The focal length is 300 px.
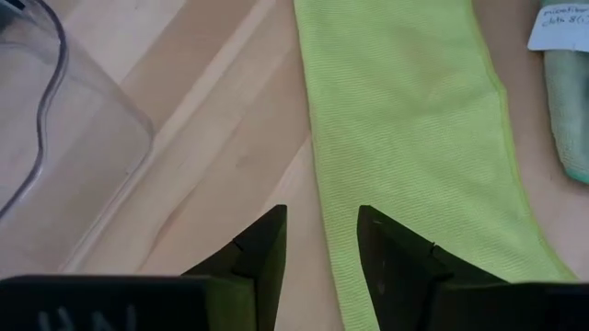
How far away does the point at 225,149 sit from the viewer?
0.708 feet

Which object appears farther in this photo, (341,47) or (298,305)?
(341,47)

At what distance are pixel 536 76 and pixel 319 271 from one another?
0.756ft

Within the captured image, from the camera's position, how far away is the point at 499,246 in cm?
21.2

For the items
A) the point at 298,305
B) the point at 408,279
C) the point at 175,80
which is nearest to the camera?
the point at 408,279

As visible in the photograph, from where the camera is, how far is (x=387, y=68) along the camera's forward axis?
23.2cm

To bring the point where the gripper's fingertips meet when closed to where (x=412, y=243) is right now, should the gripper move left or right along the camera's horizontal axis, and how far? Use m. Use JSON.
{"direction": "right", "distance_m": 0.019}

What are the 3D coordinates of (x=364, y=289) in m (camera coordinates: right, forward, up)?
(0.046, 0.203, -0.083)

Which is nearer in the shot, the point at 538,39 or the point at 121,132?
the point at 121,132

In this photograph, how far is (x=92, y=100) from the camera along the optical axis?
0.22 m

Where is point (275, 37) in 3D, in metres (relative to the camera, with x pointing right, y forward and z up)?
(-0.017, 0.233, 0.103)

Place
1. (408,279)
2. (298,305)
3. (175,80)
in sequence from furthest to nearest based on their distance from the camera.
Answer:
(175,80)
(298,305)
(408,279)

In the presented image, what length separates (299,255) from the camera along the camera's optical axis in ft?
0.67

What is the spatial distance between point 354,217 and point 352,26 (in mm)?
151

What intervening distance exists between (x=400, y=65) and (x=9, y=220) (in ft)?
0.99

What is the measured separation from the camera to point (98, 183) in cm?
20.8

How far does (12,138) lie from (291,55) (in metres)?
0.21

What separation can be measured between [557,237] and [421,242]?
21.3cm

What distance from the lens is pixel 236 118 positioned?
8.67 inches

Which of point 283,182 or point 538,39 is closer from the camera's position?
point 283,182

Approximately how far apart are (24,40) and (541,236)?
411mm

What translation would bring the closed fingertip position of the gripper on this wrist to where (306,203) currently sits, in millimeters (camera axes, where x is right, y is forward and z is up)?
(-3, 102, -6)

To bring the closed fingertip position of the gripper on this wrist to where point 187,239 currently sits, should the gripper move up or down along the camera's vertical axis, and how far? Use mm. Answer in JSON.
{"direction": "down", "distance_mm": 30}

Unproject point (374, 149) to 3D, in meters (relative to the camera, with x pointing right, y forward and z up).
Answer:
(0.057, 0.220, 0.014)

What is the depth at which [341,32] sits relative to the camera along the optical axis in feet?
0.77

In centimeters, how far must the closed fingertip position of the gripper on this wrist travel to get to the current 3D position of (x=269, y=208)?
10.5

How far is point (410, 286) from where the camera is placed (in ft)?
0.21
